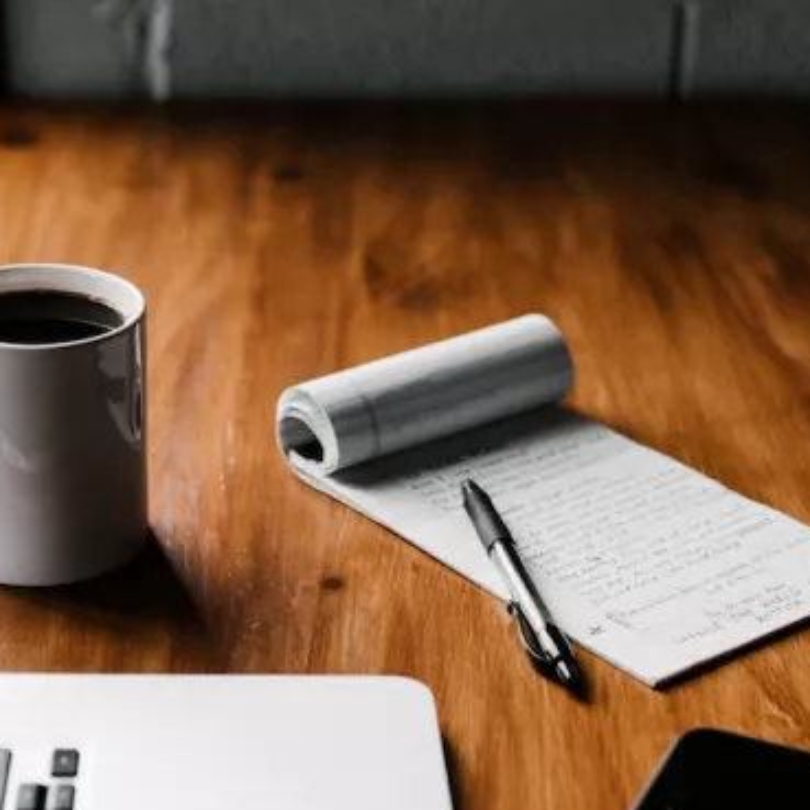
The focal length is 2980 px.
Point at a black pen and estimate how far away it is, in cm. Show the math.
Position in the image: (521, 591)
Endpoints: (466, 479), (571, 690)
Size in the image = √((571 - 466)² + (690 - 479)²) = 236 px
Actual size ≈ 8.0 cm
Distance from the camera = focal length · actual size / size in the image = 2980 · 8.0 / 236 = 101.0 cm
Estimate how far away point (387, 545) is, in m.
1.070
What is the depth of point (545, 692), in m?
0.982
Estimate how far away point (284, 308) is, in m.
1.271
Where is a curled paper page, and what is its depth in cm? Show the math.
Position in the image: (422, 394)
Endpoints: (279, 440), (567, 350)
Size in the image = √((567 - 279)² + (440 - 350)²) = 302 px
Actual size ≈ 11.5 cm
Distance from the camera = focal length · actual size / size in the image = 2980 · 11.5 / 302 = 113.5 cm
